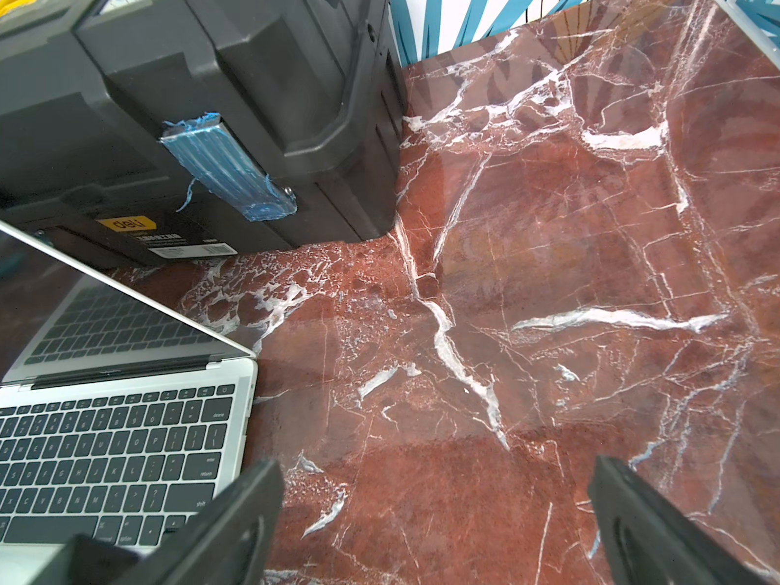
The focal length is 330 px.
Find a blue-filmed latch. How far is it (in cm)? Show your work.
Location: (229, 170)
Endpoints: (211, 112), (240, 212)
Apparent size = √((240 − 211)² + (212 − 112)²) = 104 px
Real size ≈ 6.8 cm
Depth = focal length × real size / apparent size = 330 × 6.8 / 104 = 21.6 cm
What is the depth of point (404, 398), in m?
0.236
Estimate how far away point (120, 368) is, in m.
0.286
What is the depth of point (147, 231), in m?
0.289
